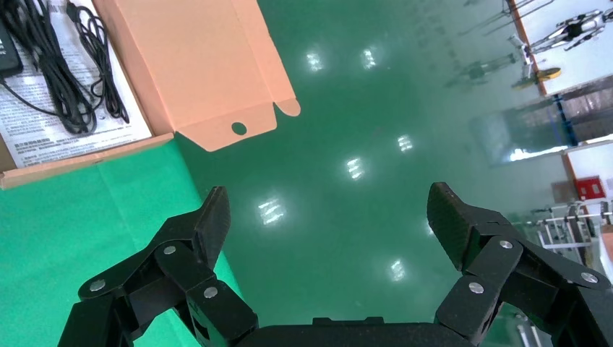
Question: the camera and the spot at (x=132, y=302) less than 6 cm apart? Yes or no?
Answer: No.

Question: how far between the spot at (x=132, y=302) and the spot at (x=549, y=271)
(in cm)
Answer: ~12.2 cm.

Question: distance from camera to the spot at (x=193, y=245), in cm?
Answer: ~10.5 cm.

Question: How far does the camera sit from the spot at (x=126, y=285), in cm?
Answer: ~8.8 cm.

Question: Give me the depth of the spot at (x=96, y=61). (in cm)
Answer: ~41.3 cm.

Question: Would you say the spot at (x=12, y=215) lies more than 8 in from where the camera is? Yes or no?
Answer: Yes.

